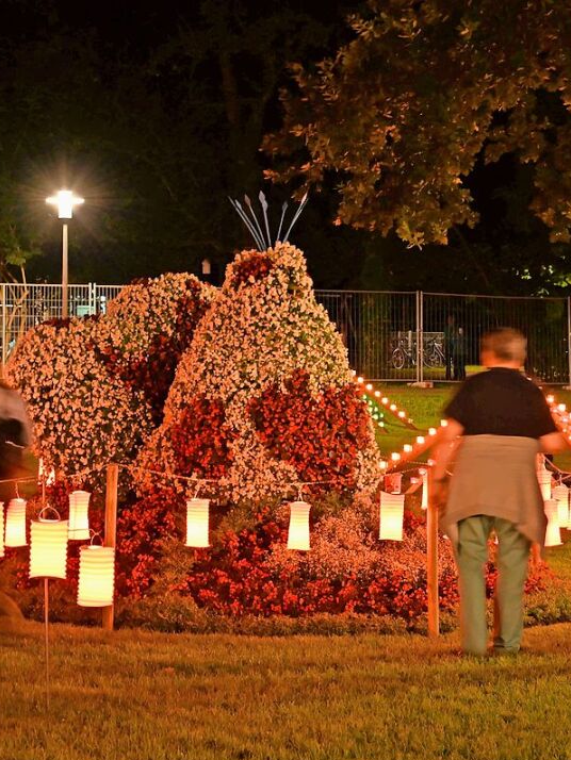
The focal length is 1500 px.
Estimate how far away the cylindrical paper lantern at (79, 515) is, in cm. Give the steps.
Edges: (79, 490), (79, 540)
Real size ≈ 35.7 cm
Size in the image = 540 - 490 = 50 px
Distance from the camera = focal length · real size / size in the image = 1500 · 35.7 / 50 = 1071.0 cm
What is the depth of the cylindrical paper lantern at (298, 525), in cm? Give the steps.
Edges: (298, 500), (298, 550)
Real size ≈ 34.9 cm
Size in the image = 550 - 500 = 50 px
Distance from the camera = focal length · real size / size in the image = 1500 · 34.9 / 50 = 1047.0 cm
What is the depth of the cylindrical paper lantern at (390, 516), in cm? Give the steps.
Edges: (393, 493), (390, 540)
Real size ≈ 34.1 cm
Size in the image = √((393 - 390)² + (540 - 493)²) = 47 px
Distance from the camera = focal length · real size / size in the image = 1500 · 34.1 / 47 = 1088.3 cm
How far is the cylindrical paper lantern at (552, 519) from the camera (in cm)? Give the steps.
Edges: (548, 499), (553, 547)
Real size ≈ 35.6 cm
Size in the image = √((553 - 548)² + (547 - 499)²) = 48 px
Distance from the camera = focal length · real size / size in the image = 1500 · 35.6 / 48 = 1112.5 cm
